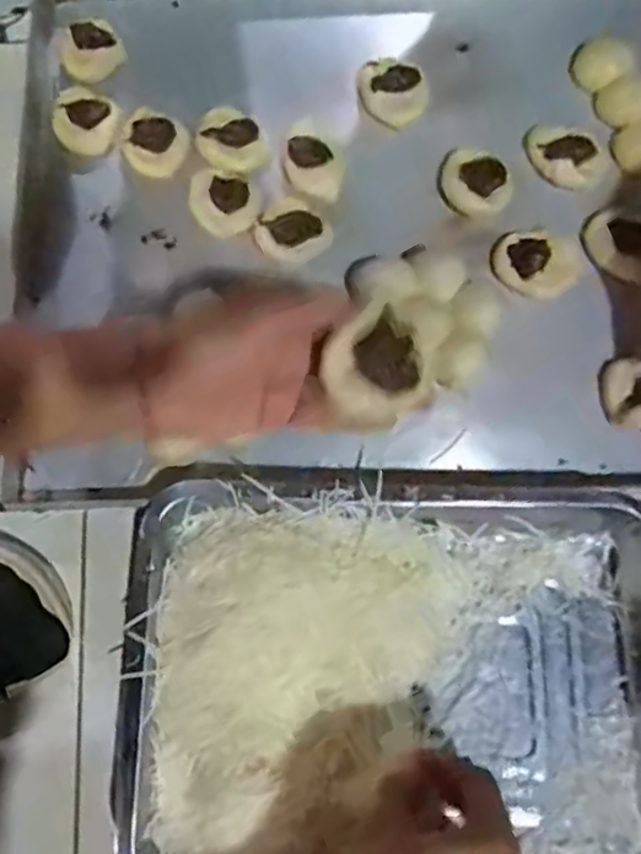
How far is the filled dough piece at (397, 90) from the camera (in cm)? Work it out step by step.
Edge pixels: (357, 93), (429, 93)
Physical size ≈ 5.9 cm
Apparent size = 429 - 357 = 72 px
Focal length ≈ 700 px
Distance = focal length × physical size / apparent size = 700 × 5.9 / 72 = 57.4 cm
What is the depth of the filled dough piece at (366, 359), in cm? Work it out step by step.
Edge pixels: (357, 309), (394, 424)
Physical size ≈ 6.1 cm
Apparent size = √((394 - 357)² + (424 - 309)²) = 121 px
Distance = focal length × physical size / apparent size = 700 × 6.1 / 121 = 35.3 cm
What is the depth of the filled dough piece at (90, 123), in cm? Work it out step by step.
Edge pixels: (86, 88), (86, 160)
Physical size ≈ 5.9 cm
Apparent size = 160 - 88 = 72 px
Distance = focal length × physical size / apparent size = 700 × 5.9 / 72 = 57.4 cm
